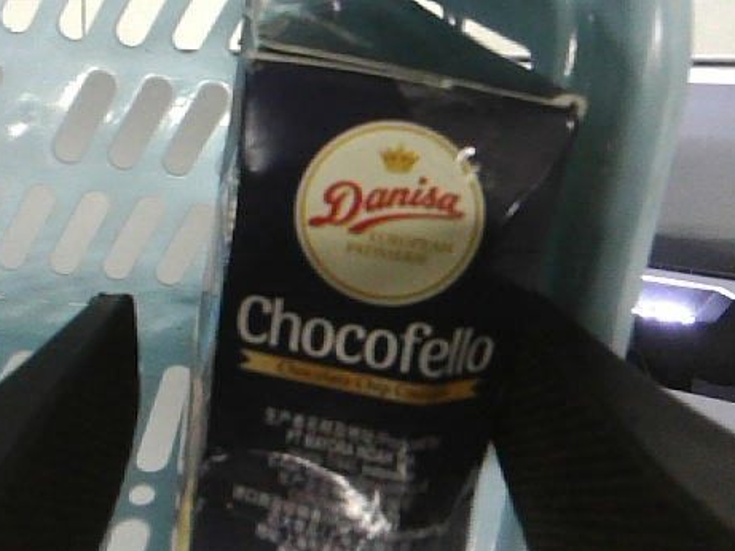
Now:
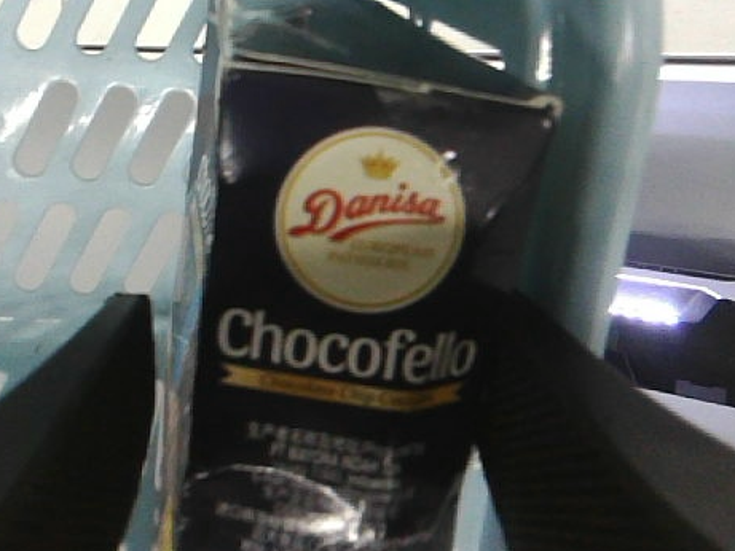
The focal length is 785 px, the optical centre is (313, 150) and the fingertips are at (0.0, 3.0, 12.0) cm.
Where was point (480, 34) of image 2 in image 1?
[512, 34]
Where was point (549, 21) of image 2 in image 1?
[577, 21]
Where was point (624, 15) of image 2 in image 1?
[653, 16]
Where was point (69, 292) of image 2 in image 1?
[103, 277]
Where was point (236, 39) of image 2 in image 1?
[263, 31]
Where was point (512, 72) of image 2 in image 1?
[540, 71]
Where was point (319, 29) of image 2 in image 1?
[347, 23]
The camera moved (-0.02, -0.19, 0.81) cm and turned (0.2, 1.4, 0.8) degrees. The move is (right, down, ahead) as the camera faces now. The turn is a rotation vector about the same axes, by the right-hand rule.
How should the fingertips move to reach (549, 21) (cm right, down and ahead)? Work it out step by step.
In image 1: (577, 21)
Lens distortion: small
Without the rotation = (577, 21) rotated by (-0.2, -1.4, -0.8) degrees = (554, 21)
Parallax in x = 554 - 549 = 5 px, too small to triangulate
Depth ≈ 11.7 cm
Right of the camera = (x - centre x) · depth / focal length = (549 - 313) · 11.7 / 785 = 3.5 cm
Down from the camera = (y - centre y) · depth / focal length = (21 - 150) · 11.7 / 785 = -1.9 cm
From the fingertips = (right, down, depth) - fingertips = (3.5, -1.9, 11.7) - (0.0, 3.0, 12.0) = (3.5, -4.9, -0.3) cm
Between the fingers? no
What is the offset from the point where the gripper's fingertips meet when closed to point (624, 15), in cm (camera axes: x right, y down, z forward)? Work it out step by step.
In image 1: (653, 16)
Lens distortion: small
Without the rotation = (653, 16) rotated by (-0.2, -1.4, -0.8) degrees = (628, 16)
Parallax in x = 628 - 624 = 4 px, too small to triangulate
Depth ≈ 10.4 cm
Right of the camera = (x - centre x) · depth / focal length = (624 - 313) · 10.4 / 785 = 4.1 cm
Down from the camera = (y - centre y) · depth / focal length = (15 - 150) · 10.4 / 785 = -1.8 cm
From the fingertips = (right, down, depth) - fingertips = (4.1, -1.8, 10.4) - (0.0, 3.0, 12.0) = (4.1, -4.8, -1.6) cm
Between the fingers? no
